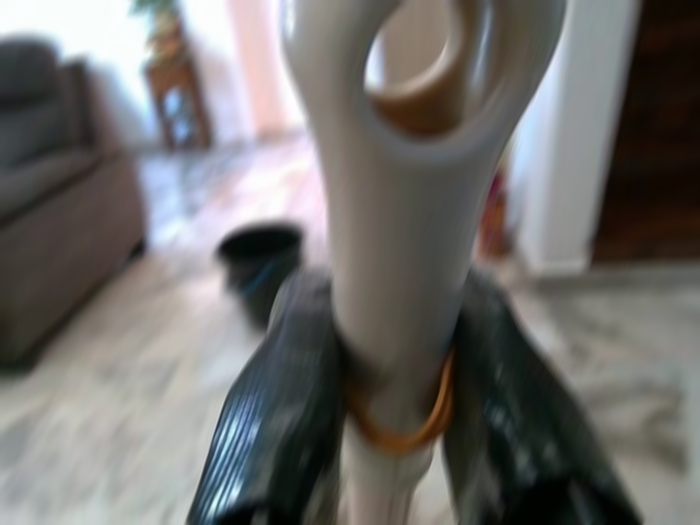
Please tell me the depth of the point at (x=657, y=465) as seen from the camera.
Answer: about 35.7 inches
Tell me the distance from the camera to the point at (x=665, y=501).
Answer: about 34.0 inches
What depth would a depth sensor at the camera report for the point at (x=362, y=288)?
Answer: about 2.6 inches
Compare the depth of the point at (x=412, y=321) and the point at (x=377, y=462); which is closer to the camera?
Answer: the point at (x=412, y=321)
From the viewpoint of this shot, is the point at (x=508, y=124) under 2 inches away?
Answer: no
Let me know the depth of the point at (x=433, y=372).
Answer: about 2.9 inches
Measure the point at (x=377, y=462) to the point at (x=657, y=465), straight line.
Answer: about 42.7 inches
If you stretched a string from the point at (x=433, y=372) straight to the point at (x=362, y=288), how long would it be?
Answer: about 0.8 inches
